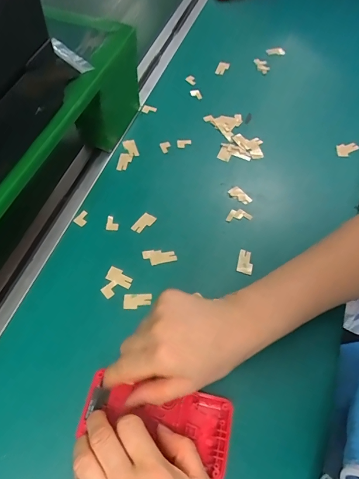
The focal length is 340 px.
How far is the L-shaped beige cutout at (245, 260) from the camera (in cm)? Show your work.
Endpoints: (244, 249), (244, 274)
Physical size ≈ 2.6 cm
Size in the image = 274 - 249 = 25 px
Depth = focal length · physical size / size in the image = 340 · 2.6 / 25 = 35.4 cm
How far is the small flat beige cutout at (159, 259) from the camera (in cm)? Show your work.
Endpoints: (143, 259), (176, 255)
Physical size ≈ 3.6 cm
Size in the image = √((176 - 143)² + (259 - 255)²) = 33 px
Depth = focal length · physical size / size in the image = 340 · 3.6 / 33 = 37.1 cm
